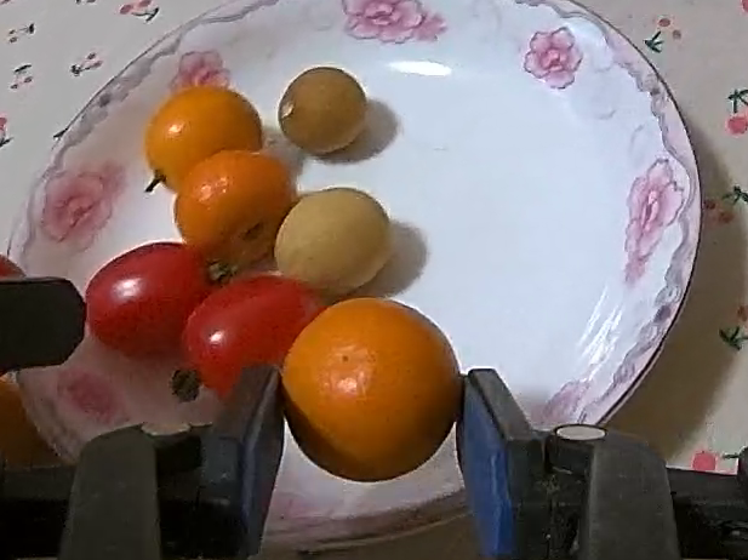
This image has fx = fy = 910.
> Which direction should a lid resting on the small orange at pixel (372, 388) be shifted in the image to cover the tomato at pixel (144, 296) instead, left or right?
left
> To stretch a string straight from the camera to one object, which needs the shorter string, the small orange at pixel (372, 388) or the tomato at pixel (144, 296)?
the small orange
> Explaining to a person looking back at the camera: is the tomato at pixel (144, 296) on their left or right relative to the small orange at pixel (372, 388)?
right
